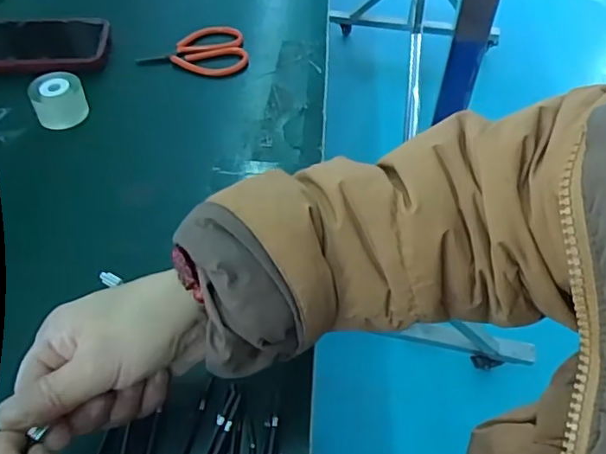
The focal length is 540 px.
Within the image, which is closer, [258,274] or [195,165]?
[258,274]

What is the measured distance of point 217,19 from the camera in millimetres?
622

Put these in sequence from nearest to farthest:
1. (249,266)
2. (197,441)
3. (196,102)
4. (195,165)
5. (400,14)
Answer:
(249,266)
(197,441)
(195,165)
(196,102)
(400,14)

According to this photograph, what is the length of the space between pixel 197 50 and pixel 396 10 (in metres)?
1.376

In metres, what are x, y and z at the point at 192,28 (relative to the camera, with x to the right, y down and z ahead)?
(-0.125, -0.224, 0.610)

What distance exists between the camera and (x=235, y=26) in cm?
61.6

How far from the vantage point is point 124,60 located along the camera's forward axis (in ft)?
1.918

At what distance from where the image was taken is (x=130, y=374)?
0.278m

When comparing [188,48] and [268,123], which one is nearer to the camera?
[268,123]

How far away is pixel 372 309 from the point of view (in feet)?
1.019

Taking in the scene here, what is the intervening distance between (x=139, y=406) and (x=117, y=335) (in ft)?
0.174

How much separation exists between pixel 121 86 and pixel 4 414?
381 millimetres

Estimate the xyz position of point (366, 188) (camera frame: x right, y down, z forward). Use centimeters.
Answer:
(3.6, -2.1, 30.4)

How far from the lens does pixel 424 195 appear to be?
0.966 ft

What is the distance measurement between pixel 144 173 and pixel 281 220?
0.254 m

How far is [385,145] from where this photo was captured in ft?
6.312

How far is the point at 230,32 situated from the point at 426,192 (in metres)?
0.405

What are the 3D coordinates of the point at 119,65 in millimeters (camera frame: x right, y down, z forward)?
(-197, -174, 581)

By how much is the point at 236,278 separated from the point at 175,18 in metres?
0.451

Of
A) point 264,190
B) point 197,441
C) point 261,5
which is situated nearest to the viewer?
point 264,190

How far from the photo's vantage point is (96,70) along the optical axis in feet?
1.870

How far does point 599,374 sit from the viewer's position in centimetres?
18.7

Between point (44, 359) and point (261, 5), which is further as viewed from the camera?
point (261, 5)
